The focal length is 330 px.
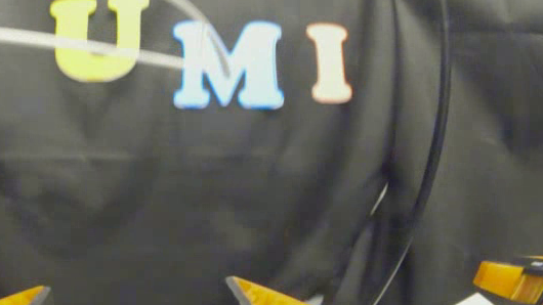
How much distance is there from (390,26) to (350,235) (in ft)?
2.86

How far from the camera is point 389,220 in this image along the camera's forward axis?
1183 millimetres

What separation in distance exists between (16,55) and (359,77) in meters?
1.12

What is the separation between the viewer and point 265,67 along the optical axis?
3.077ft

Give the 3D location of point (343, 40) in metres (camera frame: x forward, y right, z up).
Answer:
(1.027, 0.269, 0.401)

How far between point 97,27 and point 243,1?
1.488ft

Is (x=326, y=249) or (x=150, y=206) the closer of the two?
(x=150, y=206)

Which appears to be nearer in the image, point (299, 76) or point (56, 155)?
point (56, 155)

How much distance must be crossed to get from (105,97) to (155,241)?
1.730 ft

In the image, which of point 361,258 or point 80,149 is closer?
point 80,149

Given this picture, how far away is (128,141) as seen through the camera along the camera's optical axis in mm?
854

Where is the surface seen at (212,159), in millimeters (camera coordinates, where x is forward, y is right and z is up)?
(951, -172, -22)

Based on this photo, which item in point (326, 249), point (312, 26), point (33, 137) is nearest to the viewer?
point (33, 137)

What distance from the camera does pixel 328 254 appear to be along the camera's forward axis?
121.7 cm

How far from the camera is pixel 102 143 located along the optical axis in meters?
0.83

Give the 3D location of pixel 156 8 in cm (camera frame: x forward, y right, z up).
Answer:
(83.7, -31.1, 48.7)

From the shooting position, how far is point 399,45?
1105mm

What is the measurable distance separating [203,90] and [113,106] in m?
0.27

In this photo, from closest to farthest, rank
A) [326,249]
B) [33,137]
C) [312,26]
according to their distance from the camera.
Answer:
1. [33,137]
2. [312,26]
3. [326,249]

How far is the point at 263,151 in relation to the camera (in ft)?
3.35

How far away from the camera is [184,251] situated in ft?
3.24

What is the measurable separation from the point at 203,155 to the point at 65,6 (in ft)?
2.24

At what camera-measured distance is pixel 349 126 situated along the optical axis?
1.11 metres
